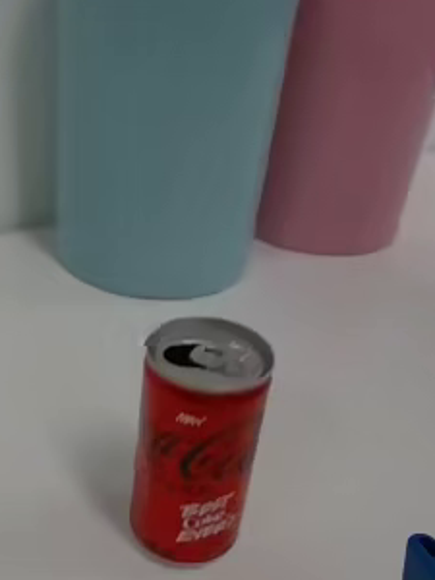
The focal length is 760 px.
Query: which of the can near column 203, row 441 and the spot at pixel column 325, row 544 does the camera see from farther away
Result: spot at pixel column 325, row 544
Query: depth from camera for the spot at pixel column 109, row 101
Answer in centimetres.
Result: 47.4
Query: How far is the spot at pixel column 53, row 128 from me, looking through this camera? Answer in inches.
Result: 23.4
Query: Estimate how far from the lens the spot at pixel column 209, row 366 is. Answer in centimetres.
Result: 30.3
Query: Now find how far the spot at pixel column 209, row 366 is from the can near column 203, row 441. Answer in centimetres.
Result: 3.0
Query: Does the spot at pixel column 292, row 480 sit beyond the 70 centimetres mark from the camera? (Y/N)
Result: N.
